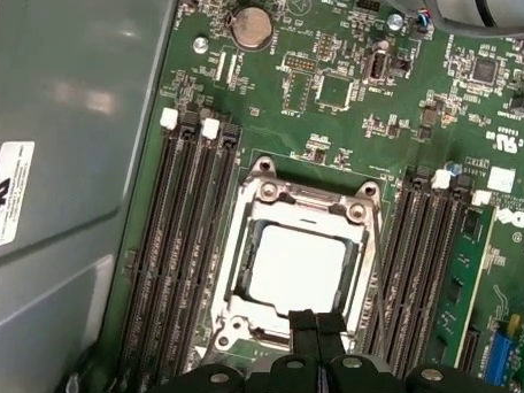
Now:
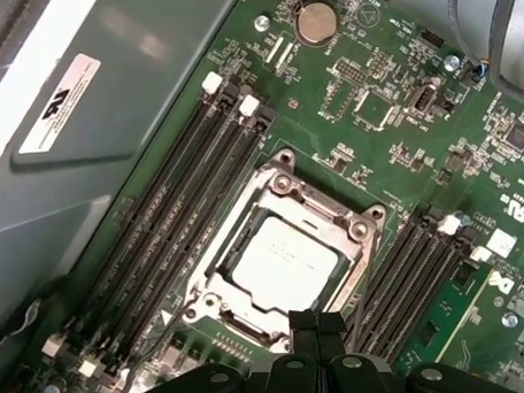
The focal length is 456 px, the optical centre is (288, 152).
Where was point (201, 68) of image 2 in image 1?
[158, 106]
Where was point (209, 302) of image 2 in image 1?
[237, 325]
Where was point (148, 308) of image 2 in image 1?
[182, 348]
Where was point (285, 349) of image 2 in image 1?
hidden
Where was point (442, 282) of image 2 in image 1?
[455, 235]
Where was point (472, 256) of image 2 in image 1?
[474, 202]
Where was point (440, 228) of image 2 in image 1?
[434, 184]
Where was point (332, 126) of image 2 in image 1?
[299, 121]
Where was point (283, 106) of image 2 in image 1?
[246, 117]
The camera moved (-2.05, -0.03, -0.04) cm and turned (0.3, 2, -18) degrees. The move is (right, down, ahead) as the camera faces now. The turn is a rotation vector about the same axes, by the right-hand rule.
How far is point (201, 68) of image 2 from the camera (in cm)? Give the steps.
Match in image 1: (158, 106)
Lens distortion: small
With the camera's turn undone = (158, 106) rotated by (-0.3, -2, 18) degrees = (161, 67)
Disparity in x = 161 - 201 = -40 px
Pixels from centre = 161 - 288 = -127 px
Depth = (focal length * move right - pixels from centre * move ahead) / disparity = (456 * (-2.05) - (-127) * (-0.04)) / (-40) = (-934.8 - 5.08) / (-40) = -939.88 / (-40) = 23.5 cm
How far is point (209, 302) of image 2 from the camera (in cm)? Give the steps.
Match in image 1: (237, 325)
Lens distortion: small
With the camera's turn undone = (237, 325) rotated by (-0.3, -2, 18) degrees = (169, 302)
Disparity in x = 169 - 209 = -40 px
Pixels from centre = 169 - 288 = -119 px
Depth = (focal length * move right - pixels from centre * move ahead) / disparity = (456 * (-2.05) - (-119) * (-0.04)) / (-40) = (-934.8 - 4.76) / (-40) = -939.56 / (-40) = 23.5 cm
